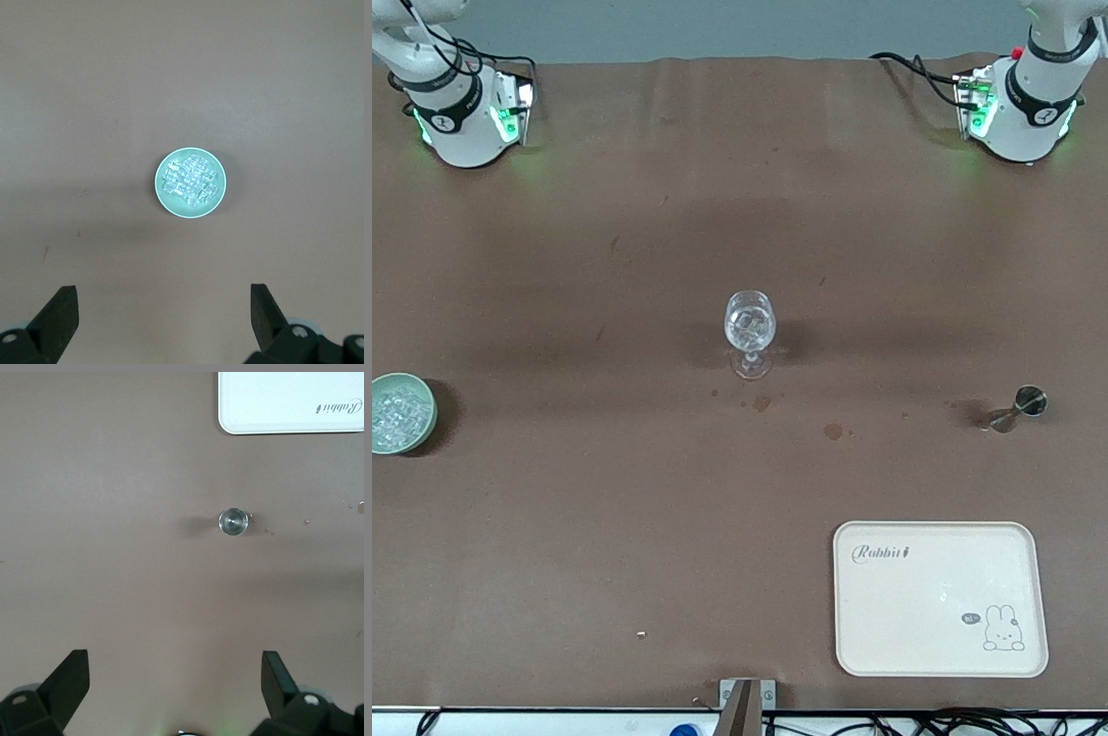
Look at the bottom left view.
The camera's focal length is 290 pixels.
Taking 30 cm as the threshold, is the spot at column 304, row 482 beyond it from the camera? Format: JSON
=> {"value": true}
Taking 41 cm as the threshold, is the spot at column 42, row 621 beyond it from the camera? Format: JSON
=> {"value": true}
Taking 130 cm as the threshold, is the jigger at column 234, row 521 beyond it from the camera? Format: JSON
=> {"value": false}
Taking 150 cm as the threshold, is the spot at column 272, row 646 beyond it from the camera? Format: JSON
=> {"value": false}
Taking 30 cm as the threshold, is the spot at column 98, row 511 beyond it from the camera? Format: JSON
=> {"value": true}
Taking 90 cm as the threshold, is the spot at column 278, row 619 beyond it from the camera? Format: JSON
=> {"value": false}
